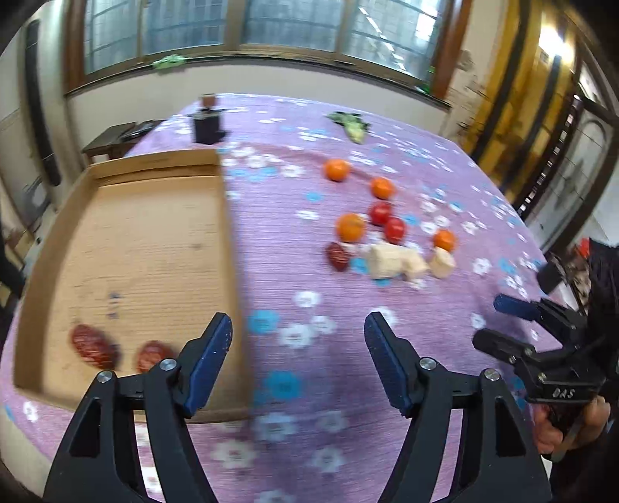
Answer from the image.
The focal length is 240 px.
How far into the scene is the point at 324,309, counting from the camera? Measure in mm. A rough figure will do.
204 mm
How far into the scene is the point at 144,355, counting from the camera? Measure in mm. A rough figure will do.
123 mm
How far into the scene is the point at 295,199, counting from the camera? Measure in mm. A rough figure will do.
299 mm
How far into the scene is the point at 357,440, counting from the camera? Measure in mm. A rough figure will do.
129 mm
